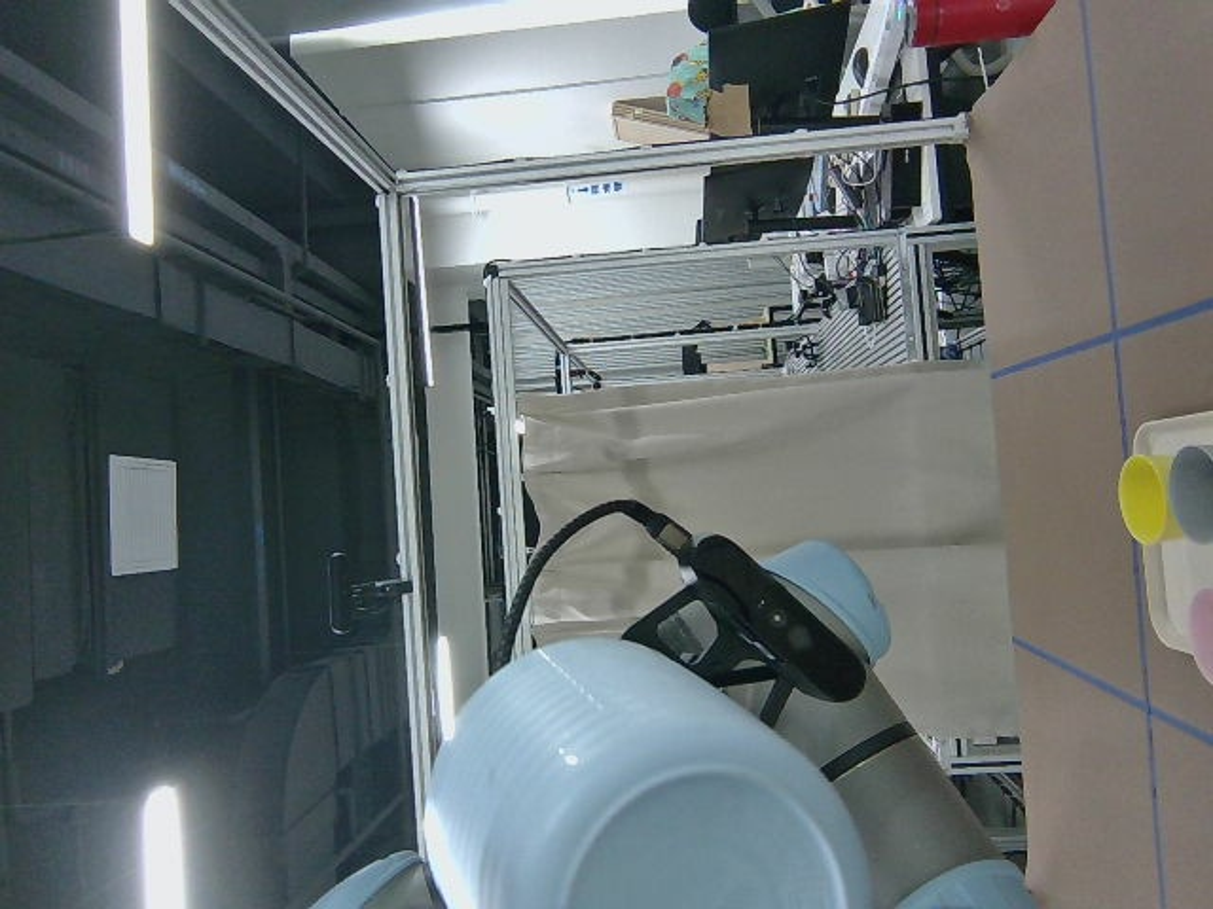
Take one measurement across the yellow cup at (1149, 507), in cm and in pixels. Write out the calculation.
Real span ≈ 7.5 cm
Opposite edges: (1142, 456), (1154, 544)
Apparent span = √((1154 − 1142)² + (544 − 456)²) = 89 px
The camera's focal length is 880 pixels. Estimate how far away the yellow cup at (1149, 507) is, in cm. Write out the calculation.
Depth = focal length × real span / apparent span = 880 × 7.5 / 89 = 74.2 cm
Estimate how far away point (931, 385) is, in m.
1.88
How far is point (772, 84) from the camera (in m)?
2.13
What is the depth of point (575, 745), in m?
0.24
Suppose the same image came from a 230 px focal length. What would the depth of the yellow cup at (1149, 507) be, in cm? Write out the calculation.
Depth = focal length × real span / apparent span = 230 × 7.5 / 89 = 19.4 cm
